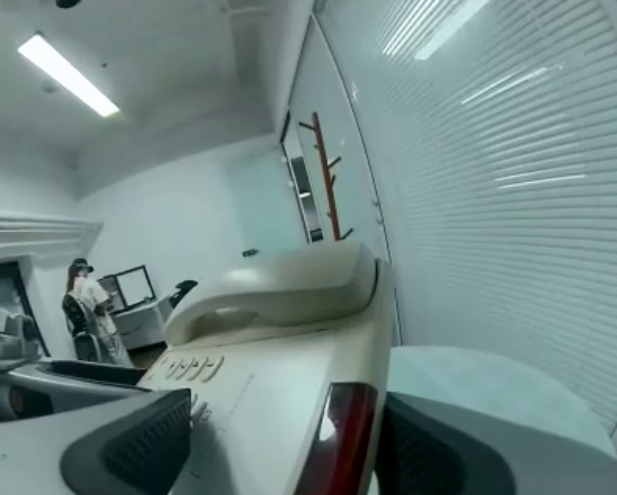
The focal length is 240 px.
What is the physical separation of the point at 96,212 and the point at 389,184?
12.008 feet

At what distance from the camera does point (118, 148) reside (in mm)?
2669

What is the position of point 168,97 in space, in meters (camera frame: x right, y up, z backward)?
(-1.901, 2.188, -2.777)

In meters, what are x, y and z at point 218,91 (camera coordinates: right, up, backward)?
(-1.225, 2.279, -2.996)

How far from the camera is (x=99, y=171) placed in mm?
2603

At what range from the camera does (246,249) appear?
3.06 metres

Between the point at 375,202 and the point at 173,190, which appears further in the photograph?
the point at 173,190

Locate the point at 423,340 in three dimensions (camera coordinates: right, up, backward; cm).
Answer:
(59.6, -45.8, -109.6)

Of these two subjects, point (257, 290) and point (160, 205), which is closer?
point (257, 290)

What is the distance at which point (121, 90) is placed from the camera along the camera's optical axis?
7.085ft

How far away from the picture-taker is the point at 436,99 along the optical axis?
72.0cm

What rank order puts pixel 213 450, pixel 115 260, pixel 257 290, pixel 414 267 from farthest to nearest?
pixel 115 260
pixel 414 267
pixel 257 290
pixel 213 450

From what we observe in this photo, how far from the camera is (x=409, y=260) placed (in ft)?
3.67

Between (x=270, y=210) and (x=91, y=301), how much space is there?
2392 mm

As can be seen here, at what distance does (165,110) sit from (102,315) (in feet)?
9.37

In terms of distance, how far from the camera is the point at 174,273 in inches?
112.06

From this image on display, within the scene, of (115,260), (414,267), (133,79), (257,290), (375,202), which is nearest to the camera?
(257,290)

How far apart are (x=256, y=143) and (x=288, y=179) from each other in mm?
676

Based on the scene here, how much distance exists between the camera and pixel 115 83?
2.01 m

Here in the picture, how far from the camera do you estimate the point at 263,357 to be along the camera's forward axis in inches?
3.52

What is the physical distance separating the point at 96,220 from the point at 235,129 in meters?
2.35

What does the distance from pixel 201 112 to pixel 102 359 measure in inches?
133.77

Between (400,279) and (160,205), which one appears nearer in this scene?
(400,279)
